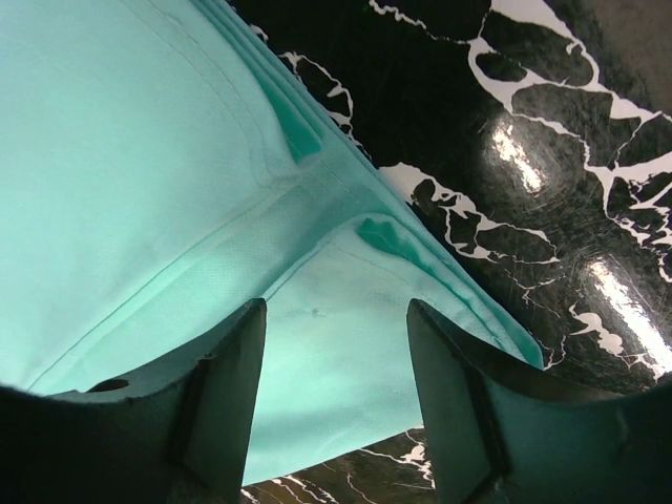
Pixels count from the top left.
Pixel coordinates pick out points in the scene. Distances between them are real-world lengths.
Euclidean the spot at (495, 184)–the spot at (454, 397): 7.4 centimetres
deeper of the spot at (495, 184) and the spot at (454, 397): The spot at (495, 184)
the spot at (238, 396) camera distance: 11.2 centimetres
real distance the spot at (127, 323) to the spot at (140, 333): 0.8 centimetres
point-to-point distance the spot at (458, 381)–the spot at (238, 396): 5.9 centimetres
the spot at (458, 381) depth (from camera): 8.9 centimetres
the spot at (127, 323) observed depth: 20.3 centimetres
